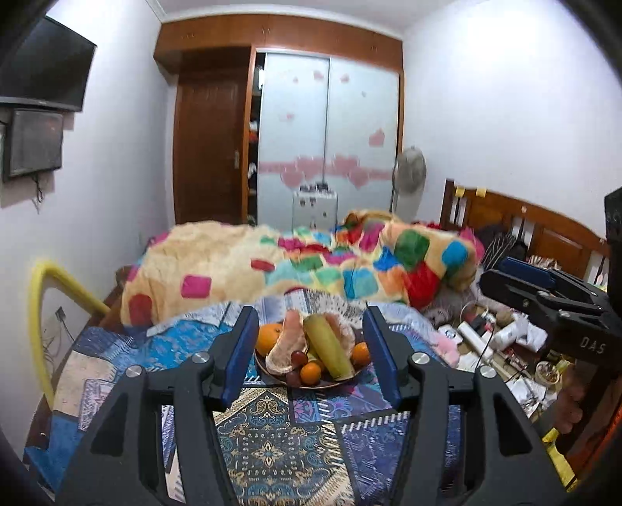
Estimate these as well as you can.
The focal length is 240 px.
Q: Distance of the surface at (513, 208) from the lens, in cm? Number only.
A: 101.5
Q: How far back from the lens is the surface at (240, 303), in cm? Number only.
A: 60.4
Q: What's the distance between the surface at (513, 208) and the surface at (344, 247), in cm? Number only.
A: 105.8
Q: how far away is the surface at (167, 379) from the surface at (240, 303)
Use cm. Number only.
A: 56.3
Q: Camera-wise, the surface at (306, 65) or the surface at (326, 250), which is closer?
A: surface at (326, 250)
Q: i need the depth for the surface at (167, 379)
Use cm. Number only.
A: 6.5
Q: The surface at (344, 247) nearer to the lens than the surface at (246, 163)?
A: Yes.
